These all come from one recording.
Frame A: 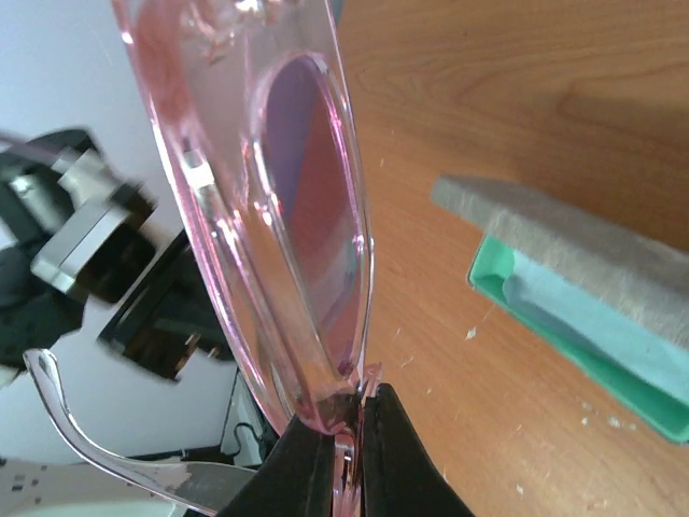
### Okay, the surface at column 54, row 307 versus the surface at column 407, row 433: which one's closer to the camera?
The surface at column 407, row 433.

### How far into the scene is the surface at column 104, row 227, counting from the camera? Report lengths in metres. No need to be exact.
Approx. 0.20 m.

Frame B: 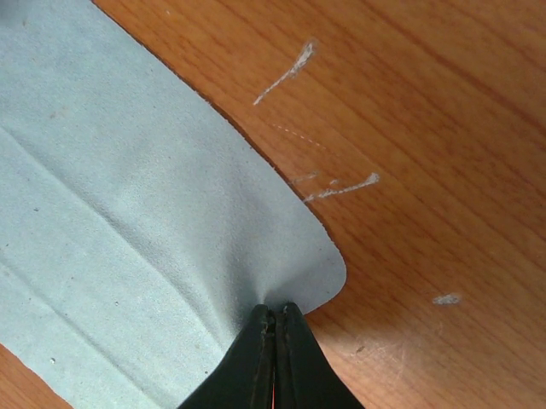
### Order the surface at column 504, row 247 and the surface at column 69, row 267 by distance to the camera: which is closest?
The surface at column 504, row 247.

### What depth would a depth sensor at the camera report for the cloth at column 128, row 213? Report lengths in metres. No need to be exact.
Approx. 0.10 m.

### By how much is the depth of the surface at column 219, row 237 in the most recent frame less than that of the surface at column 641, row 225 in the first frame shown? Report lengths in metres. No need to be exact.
0.14 m.

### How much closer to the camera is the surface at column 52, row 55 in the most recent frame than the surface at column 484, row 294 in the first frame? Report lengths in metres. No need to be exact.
0.21 m.

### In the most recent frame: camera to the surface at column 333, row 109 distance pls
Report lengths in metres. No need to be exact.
Approx. 0.08 m.

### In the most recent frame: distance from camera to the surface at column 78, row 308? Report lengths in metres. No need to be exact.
Approx. 0.12 m.

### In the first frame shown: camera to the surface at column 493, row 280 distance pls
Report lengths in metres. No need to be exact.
Approx. 0.31 m.

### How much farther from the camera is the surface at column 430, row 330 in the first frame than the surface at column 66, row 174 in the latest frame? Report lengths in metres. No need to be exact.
0.27 m.

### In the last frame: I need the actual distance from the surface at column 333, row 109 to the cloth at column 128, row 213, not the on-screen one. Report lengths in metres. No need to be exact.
Approx. 0.07 m.

